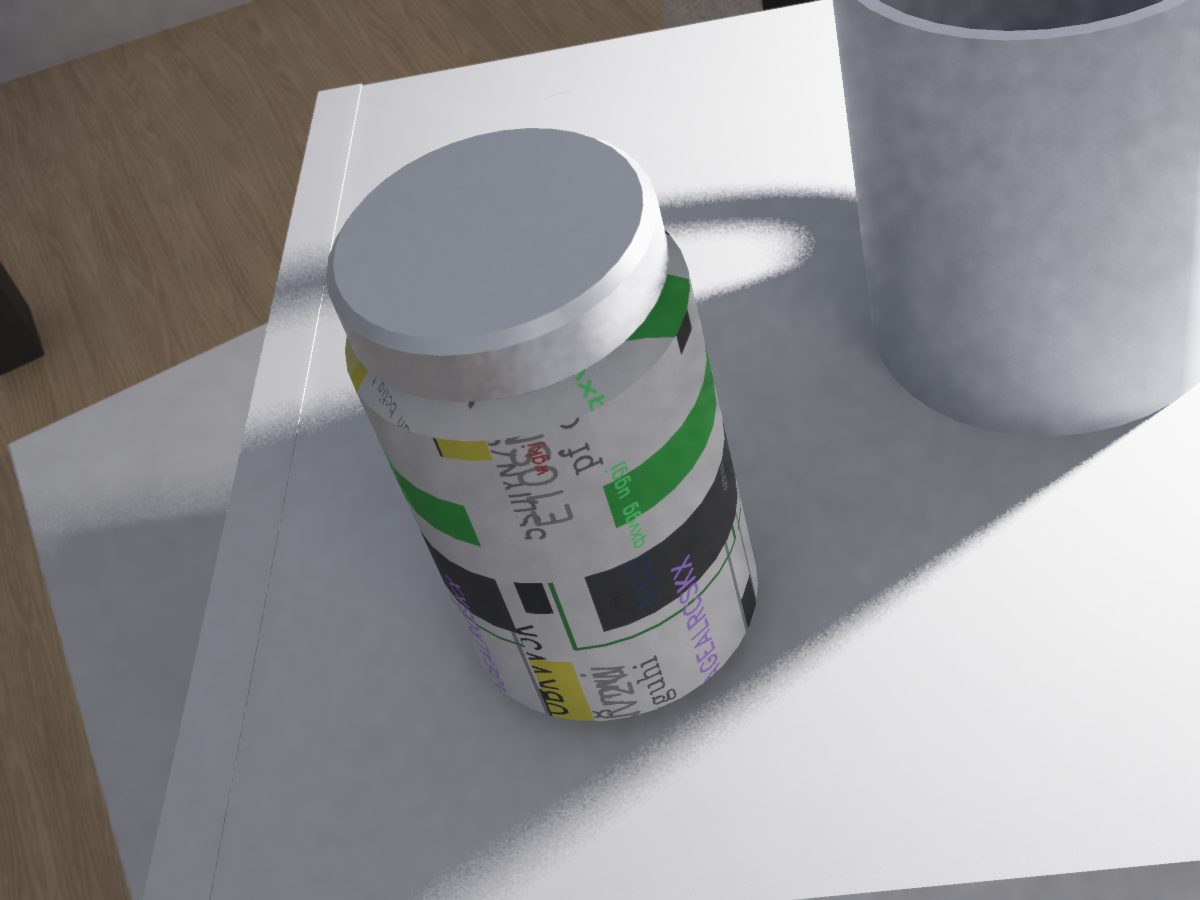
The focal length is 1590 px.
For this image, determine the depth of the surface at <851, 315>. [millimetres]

408 mm or so.

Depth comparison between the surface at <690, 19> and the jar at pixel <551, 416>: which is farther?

The surface at <690, 19> is farther.

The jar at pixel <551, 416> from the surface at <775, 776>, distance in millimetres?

I'd say 99 mm.

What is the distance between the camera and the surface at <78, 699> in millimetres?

994 mm, roughly.

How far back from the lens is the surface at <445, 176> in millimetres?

The camera is 291 mm from the surface at <445, 176>.

